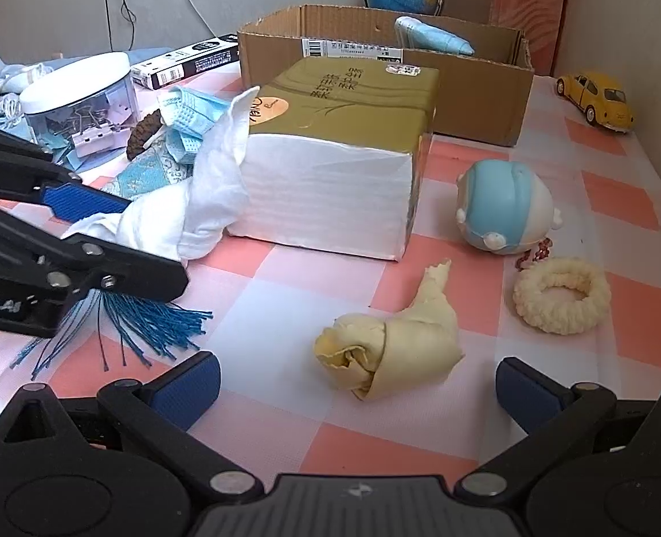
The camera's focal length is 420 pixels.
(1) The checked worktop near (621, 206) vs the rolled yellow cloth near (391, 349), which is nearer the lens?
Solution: The rolled yellow cloth, it seems.
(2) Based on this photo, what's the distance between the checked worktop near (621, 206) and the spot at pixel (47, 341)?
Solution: Roughly 13.2 inches.
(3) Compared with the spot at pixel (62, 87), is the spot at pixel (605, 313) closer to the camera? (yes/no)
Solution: yes
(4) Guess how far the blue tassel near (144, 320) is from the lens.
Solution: Its depth is about 6.7 inches.
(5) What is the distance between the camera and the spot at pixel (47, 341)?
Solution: About 6.4 inches.
